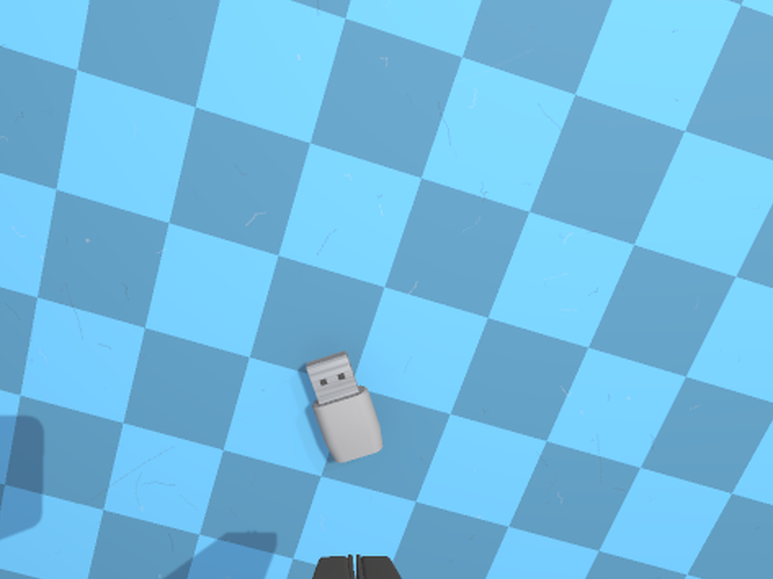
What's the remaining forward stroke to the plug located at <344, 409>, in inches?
2.2 inches
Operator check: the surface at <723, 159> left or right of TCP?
right
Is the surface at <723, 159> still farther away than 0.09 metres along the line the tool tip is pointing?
no
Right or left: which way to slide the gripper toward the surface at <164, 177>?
left
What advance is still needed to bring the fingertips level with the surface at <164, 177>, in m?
0.065 metres
